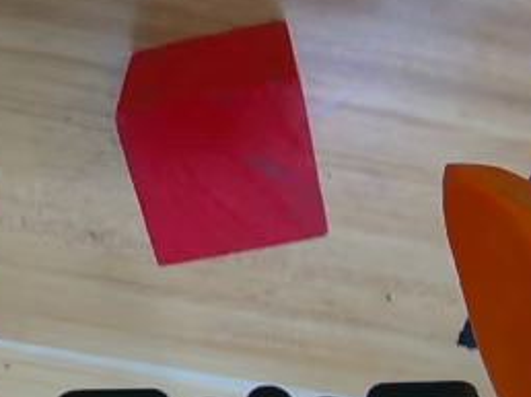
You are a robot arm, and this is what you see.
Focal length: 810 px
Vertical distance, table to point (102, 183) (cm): 0.0
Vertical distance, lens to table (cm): 19.6
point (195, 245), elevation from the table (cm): 4.2
